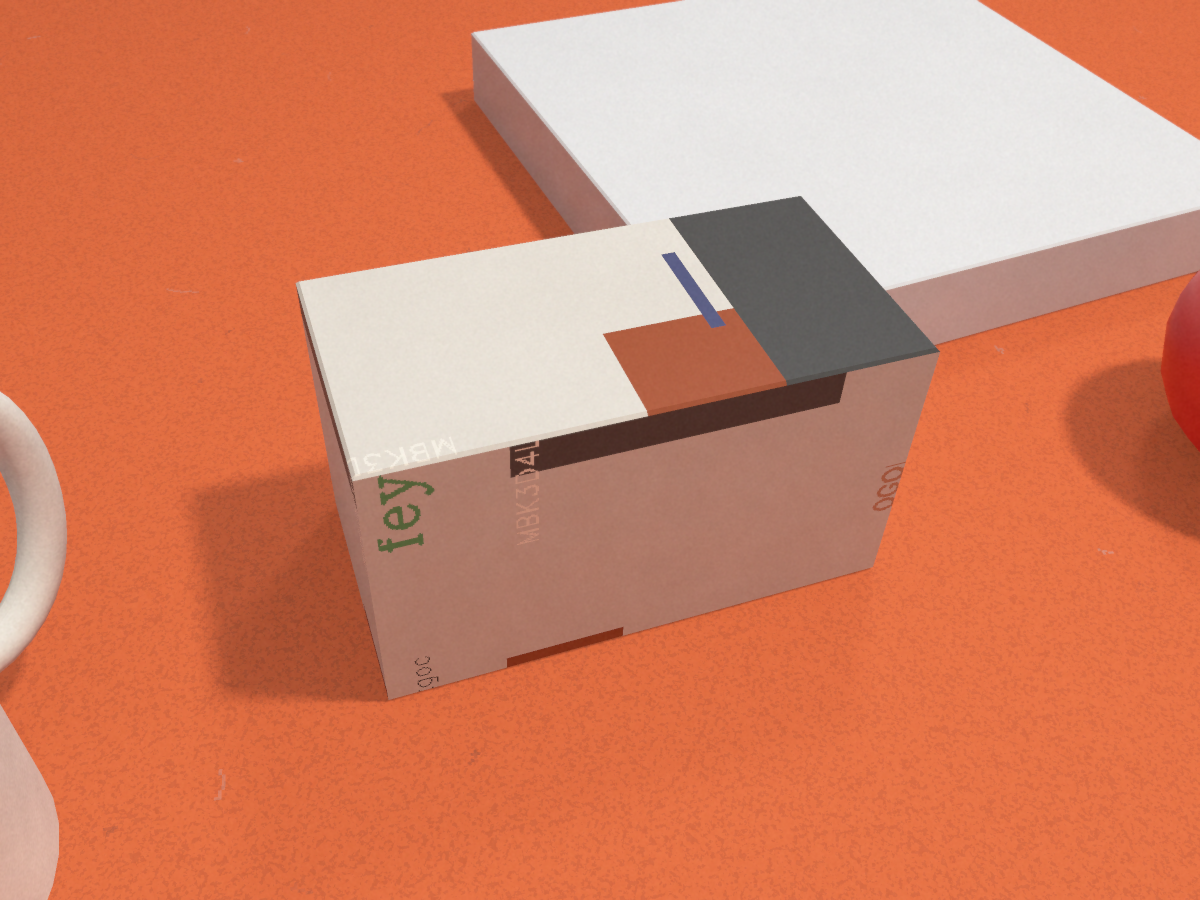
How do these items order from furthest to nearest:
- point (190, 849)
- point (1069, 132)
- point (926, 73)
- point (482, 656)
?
1. point (926, 73)
2. point (1069, 132)
3. point (482, 656)
4. point (190, 849)

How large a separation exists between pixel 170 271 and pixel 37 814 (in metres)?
0.214

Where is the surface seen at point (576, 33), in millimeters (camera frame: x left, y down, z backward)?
(10, -172, -471)

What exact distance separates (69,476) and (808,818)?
0.221 m

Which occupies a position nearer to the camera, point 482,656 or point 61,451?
point 482,656

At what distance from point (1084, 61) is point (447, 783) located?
1.530ft

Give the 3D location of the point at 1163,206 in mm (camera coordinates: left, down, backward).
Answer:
(-193, -83, -389)

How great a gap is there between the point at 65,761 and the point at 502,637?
0.102 meters

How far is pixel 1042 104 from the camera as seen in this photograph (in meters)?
0.440

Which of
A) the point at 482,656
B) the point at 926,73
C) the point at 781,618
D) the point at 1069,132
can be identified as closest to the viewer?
the point at 482,656

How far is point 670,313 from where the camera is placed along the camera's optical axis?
261mm

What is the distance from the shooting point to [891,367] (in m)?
0.254

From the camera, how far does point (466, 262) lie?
0.895 ft

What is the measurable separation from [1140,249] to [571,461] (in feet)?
0.839

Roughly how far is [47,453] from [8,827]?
0.075 meters

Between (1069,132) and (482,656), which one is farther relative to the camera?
(1069,132)

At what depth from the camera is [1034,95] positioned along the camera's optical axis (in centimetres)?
44.6

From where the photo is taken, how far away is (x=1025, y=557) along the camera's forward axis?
1.028 ft

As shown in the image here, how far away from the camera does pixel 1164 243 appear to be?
0.395m

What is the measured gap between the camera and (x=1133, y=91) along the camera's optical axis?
1.705 feet

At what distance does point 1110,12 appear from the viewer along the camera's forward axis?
58.3 centimetres

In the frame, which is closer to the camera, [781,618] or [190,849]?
[190,849]

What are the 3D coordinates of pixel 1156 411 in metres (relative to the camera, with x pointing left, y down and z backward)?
(-0.176, -0.012, -0.360)
